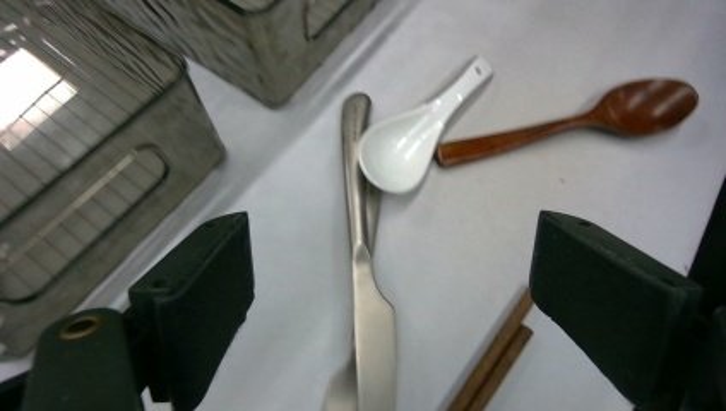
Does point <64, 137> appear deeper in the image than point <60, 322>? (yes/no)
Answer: yes
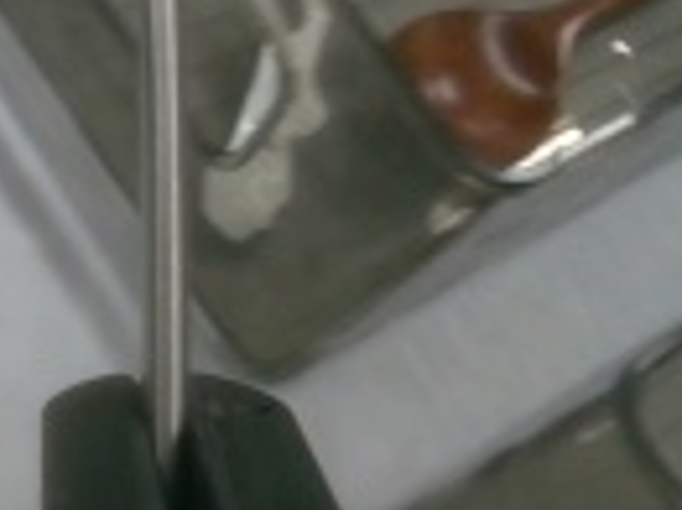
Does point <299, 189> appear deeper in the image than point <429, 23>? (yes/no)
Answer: no
